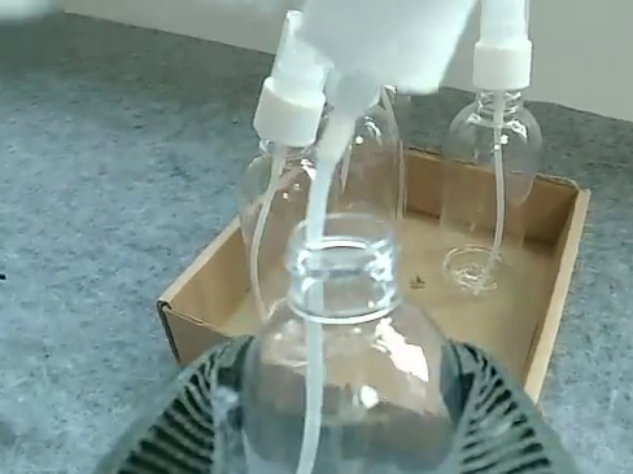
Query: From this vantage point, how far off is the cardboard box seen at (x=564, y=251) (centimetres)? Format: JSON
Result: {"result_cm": 24.8}
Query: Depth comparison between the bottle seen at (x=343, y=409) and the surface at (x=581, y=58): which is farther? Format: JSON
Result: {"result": "surface at (x=581, y=58)"}
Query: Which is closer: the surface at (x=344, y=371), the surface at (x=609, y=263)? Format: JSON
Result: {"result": "surface at (x=344, y=371)"}
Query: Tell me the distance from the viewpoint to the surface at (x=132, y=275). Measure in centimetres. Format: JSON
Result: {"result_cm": 31.8}
